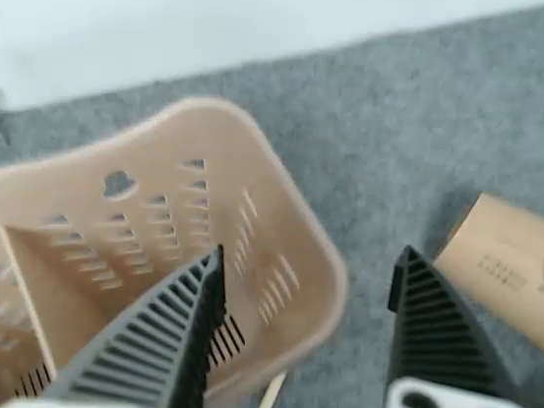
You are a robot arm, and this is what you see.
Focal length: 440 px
What's the depth of the spot at pixel (x=277, y=119) in this frame, in centimetres? Roughly is fine. I'd say 31 centimetres.
How far back from the lens is the spot at pixel (x=451, y=158), in centimetres? Roughly is fine. The depth is 30 centimetres.
Under 50 centimetres from the camera, the spot at pixel (x=322, y=357)? (yes/no) yes
Which is the more distant of the spot at pixel (x=333, y=60) and the spot at pixel (x=316, y=363)? The spot at pixel (x=333, y=60) is more distant.
What's the spatial distance between the spot at pixel (x=322, y=357) and the spot at pixel (x=277, y=119), in centimetres? Roughly is fine. 16 centimetres
